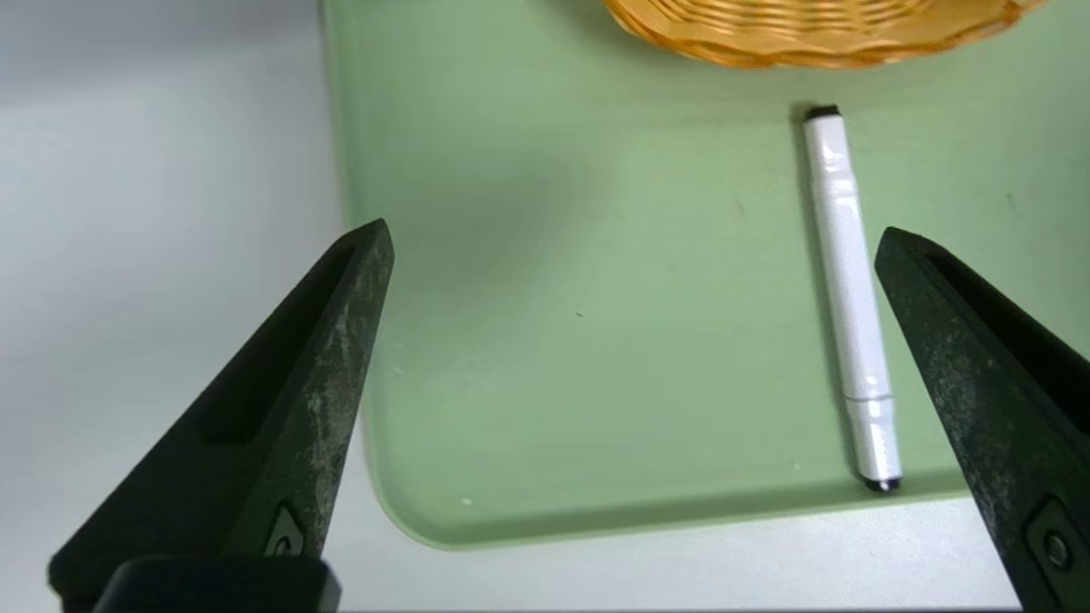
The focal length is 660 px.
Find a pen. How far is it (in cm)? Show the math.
Position in the image: (850, 301)
Edges: (818, 108), (884, 490)
Size in pixels = sqrt((884 - 818)^2 + (490 - 108)^2) = 388 px
True size ≈ 15.2 cm
Depth = focal length * true size / size in pixels = 660 * 15.2 / 388 = 25.9 cm
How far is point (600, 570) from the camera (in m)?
0.27
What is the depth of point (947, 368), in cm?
9.9
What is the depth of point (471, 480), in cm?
26.8
